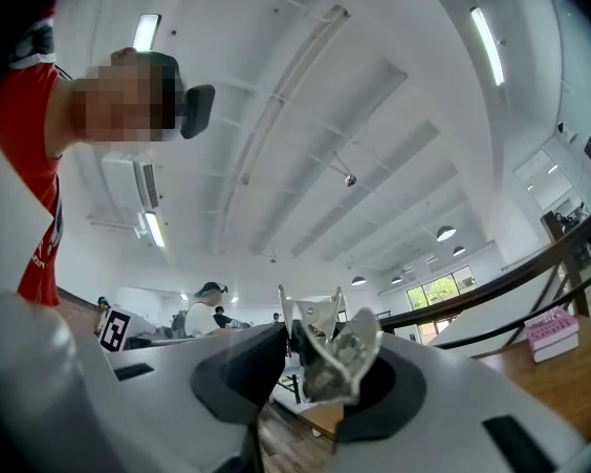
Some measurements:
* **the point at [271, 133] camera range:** 201 cm
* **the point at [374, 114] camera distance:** 186 cm
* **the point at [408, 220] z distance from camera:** 424 cm
